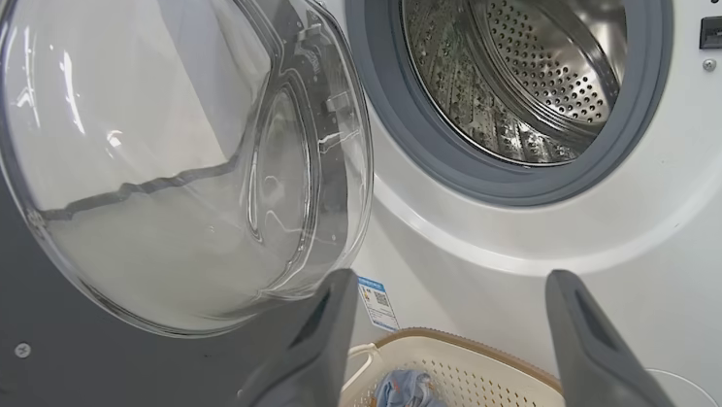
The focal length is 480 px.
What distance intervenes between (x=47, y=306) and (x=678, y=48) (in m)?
0.406

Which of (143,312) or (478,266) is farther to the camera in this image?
(478,266)

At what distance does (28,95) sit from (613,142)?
37.7 cm

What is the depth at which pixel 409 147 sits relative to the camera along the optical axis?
528mm

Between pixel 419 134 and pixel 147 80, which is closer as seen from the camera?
pixel 147 80

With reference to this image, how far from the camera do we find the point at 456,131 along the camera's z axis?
55.5 cm

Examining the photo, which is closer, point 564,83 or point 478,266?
point 478,266

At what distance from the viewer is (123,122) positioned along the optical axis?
0.264 m

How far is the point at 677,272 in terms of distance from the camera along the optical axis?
1.182ft

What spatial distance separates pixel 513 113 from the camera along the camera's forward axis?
690mm

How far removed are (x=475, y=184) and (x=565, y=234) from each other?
0.107 metres

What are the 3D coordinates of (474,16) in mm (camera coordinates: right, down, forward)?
(166, -274, 685)

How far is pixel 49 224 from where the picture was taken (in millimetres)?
252

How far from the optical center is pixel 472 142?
1.813 ft

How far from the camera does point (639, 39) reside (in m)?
0.310

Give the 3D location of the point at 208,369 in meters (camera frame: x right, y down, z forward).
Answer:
(-0.101, 0.111, 0.336)

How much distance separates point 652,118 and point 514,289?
24.4 cm

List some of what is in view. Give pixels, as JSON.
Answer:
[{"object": "glass bowl", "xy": [174, 128]}]
